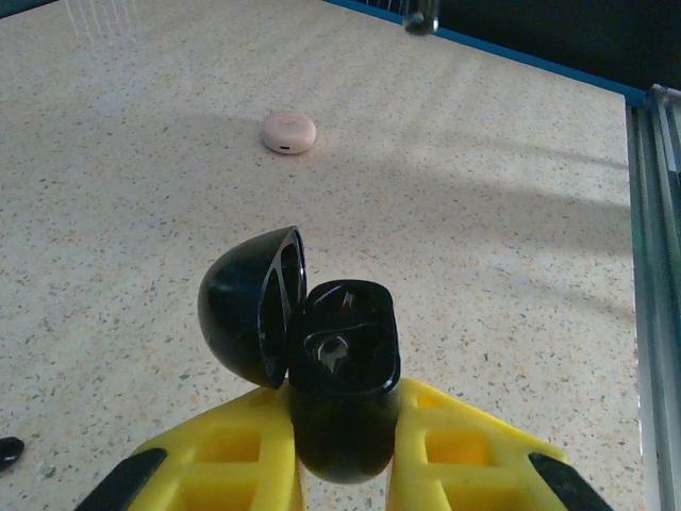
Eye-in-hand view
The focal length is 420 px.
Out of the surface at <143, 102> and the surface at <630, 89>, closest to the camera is the surface at <143, 102>.
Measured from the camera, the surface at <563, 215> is 366 millimetres away.
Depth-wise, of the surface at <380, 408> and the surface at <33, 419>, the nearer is the surface at <380, 408>.
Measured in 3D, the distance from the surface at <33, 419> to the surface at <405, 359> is 204 millimetres.
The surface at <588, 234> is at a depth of 354 millimetres.
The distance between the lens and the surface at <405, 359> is 258 millimetres.
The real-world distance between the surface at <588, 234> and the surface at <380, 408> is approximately 356 millimetres.
